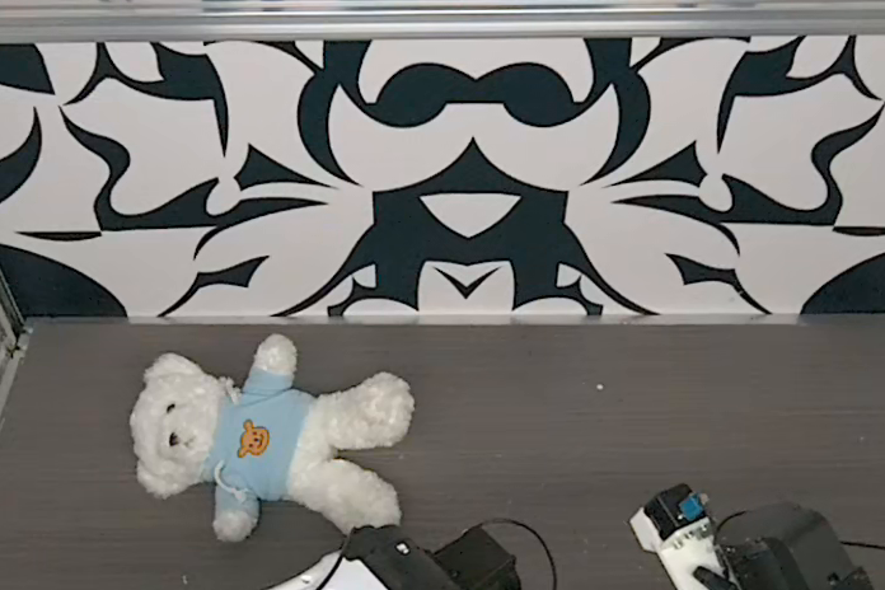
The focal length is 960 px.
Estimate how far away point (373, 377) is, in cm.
99.9
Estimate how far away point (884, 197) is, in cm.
114.7
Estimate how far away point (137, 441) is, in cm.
103.9
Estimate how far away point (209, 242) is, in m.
1.18
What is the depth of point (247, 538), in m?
1.01
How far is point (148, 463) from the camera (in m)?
1.03
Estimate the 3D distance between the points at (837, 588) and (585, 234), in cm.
68.7
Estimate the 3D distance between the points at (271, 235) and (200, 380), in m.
0.23
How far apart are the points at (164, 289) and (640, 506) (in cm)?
75.2
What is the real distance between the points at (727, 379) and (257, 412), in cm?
60.2
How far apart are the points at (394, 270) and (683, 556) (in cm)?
63.7
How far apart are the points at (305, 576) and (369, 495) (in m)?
0.42
